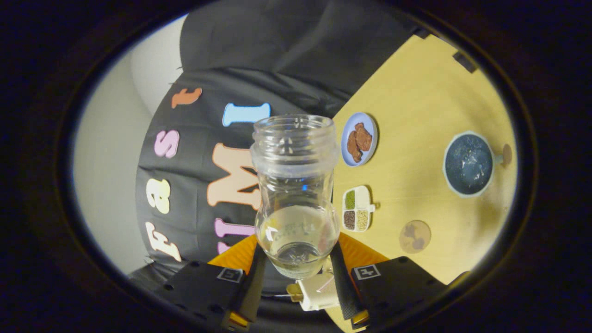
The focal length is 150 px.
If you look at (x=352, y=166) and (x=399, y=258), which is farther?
(x=352, y=166)

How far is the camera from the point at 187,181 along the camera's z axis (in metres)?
0.686

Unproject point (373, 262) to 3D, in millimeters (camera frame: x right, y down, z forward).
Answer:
(51, 72, 79)

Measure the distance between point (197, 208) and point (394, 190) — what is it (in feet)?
2.898

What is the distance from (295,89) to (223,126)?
0.519 m

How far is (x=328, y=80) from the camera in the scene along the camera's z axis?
807mm

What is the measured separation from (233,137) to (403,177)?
0.794m

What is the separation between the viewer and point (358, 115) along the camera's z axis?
444 millimetres

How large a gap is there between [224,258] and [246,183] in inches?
26.38

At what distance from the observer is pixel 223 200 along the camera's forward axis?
27.30 inches

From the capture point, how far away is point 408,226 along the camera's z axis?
237 mm

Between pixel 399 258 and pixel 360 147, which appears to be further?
pixel 360 147

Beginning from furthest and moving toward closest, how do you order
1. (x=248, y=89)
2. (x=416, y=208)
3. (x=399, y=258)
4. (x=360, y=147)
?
(x=248, y=89) → (x=360, y=147) → (x=416, y=208) → (x=399, y=258)

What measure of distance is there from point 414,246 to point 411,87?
1.347 feet

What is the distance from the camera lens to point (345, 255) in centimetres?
9.3

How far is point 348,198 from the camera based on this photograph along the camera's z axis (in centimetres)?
46.4

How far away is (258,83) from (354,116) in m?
0.736

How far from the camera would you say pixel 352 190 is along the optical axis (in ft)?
1.495

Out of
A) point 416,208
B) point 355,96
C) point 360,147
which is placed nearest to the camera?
point 416,208

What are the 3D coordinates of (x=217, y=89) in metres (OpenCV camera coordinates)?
(-0.582, -0.666, 0.785)

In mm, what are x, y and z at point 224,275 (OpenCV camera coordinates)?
(-44, 68, 59)

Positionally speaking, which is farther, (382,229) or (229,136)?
(229,136)

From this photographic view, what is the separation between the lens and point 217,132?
2.456 ft
